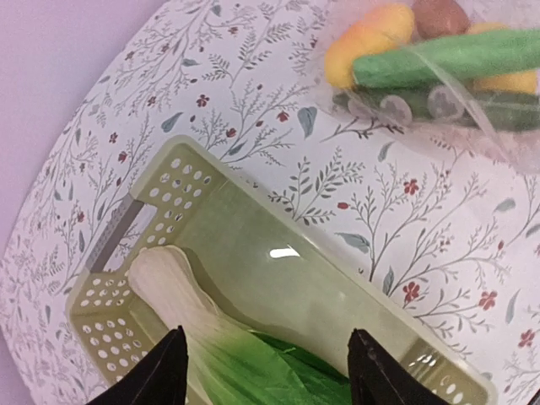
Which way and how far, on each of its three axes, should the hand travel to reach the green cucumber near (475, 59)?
Right 13.3 cm, up 10.9 cm, forward 10.0 cm.
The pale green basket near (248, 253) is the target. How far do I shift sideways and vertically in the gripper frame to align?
Left 1.8 cm, down 6.6 cm.
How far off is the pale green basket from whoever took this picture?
25.3 cm.
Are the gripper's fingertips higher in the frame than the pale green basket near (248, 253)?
No.
